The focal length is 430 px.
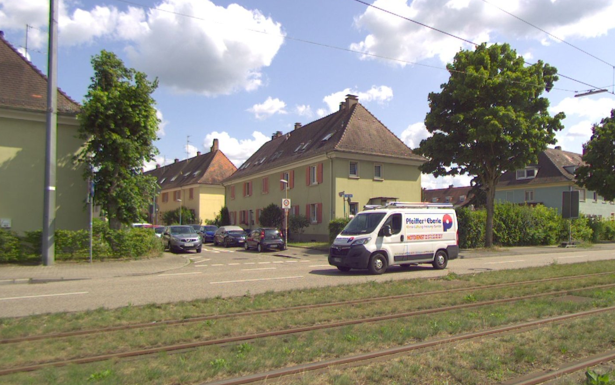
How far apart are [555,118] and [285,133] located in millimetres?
26185

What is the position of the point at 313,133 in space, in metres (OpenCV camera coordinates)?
(0.59, -4.81, 36.89)

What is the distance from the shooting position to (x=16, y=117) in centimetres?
2051

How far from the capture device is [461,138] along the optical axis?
1082 inches

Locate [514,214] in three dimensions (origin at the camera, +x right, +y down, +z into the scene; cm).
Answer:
(1545, 160, 3106)

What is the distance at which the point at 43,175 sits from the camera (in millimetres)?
16976

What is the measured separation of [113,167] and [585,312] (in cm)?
1882

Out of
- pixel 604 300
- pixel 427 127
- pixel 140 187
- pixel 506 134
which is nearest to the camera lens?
pixel 604 300

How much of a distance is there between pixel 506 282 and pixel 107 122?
684 inches

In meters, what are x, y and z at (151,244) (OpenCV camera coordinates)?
(-7.24, 2.34, 20.32)

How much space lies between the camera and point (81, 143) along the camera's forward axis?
2171 cm

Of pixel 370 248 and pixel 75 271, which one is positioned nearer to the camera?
pixel 370 248

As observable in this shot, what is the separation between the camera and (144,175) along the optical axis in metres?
21.9

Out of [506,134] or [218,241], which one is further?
[218,241]

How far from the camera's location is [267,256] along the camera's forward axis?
21315 mm

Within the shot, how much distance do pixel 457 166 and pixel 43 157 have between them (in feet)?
72.1

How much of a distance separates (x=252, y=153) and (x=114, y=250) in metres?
32.9

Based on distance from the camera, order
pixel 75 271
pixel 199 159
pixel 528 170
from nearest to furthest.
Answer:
pixel 75 271 < pixel 528 170 < pixel 199 159

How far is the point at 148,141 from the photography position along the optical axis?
70.2 feet

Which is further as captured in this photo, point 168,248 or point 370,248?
point 168,248

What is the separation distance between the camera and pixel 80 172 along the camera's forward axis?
21.6 m

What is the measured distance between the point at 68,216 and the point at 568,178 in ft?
158

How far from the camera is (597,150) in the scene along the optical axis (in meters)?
39.6
